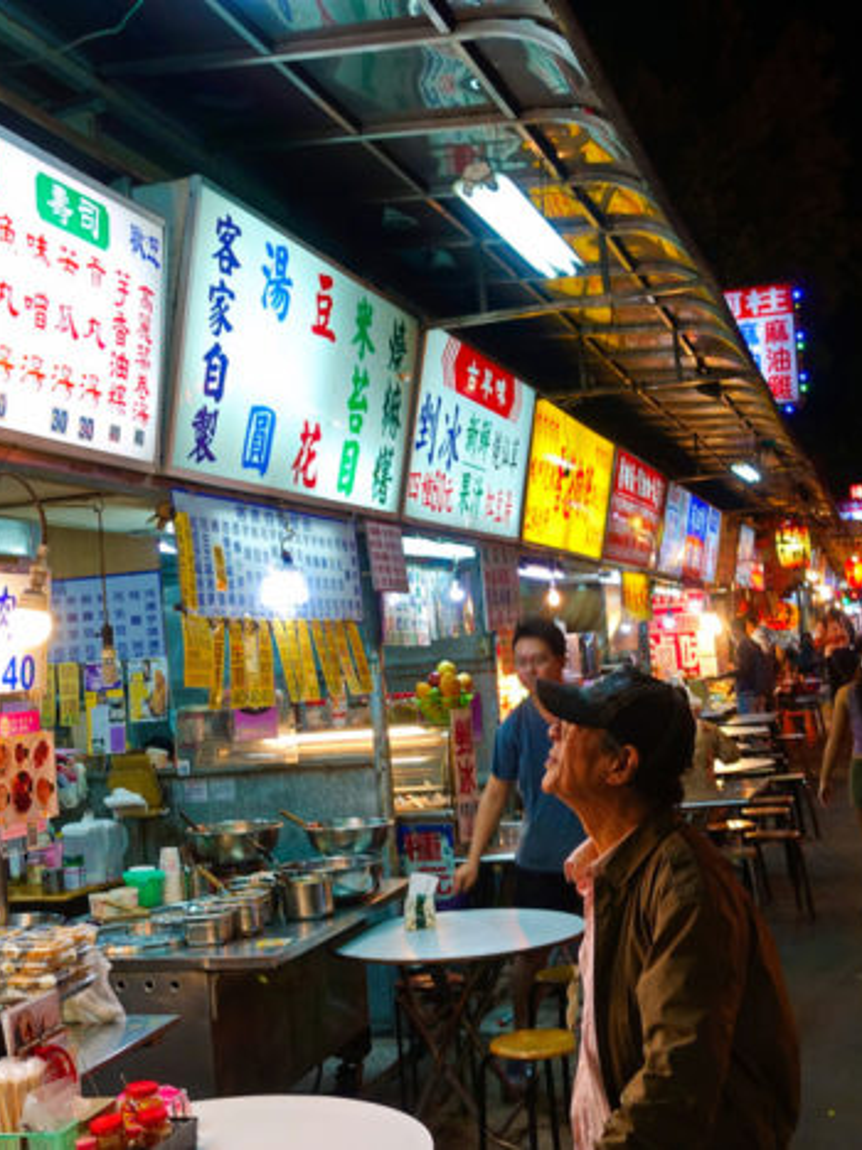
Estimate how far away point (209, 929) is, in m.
6.379
